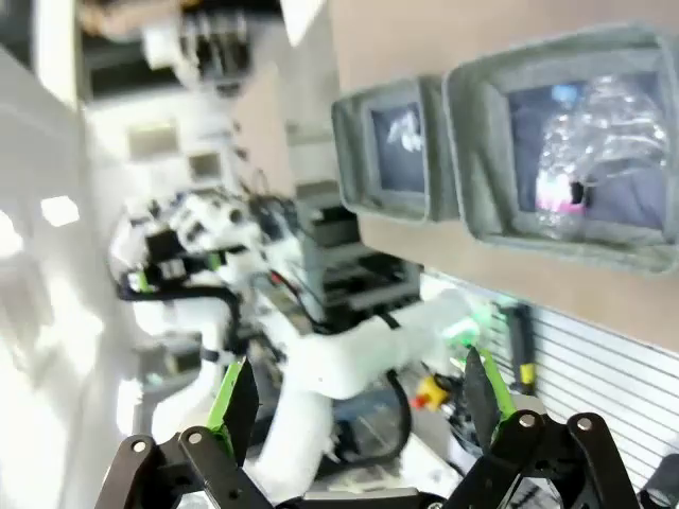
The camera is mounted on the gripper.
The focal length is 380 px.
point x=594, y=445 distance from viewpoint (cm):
7.7
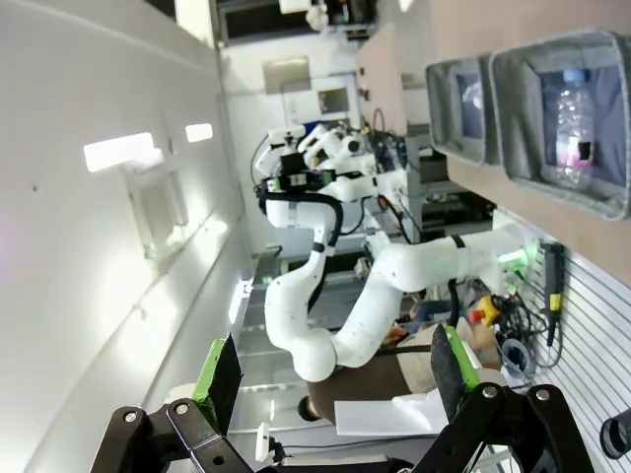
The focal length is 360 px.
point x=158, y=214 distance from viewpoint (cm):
290.9
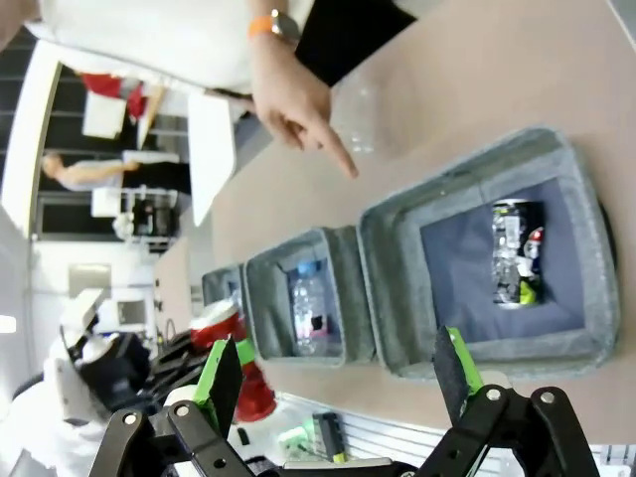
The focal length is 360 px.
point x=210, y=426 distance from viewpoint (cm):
8.9
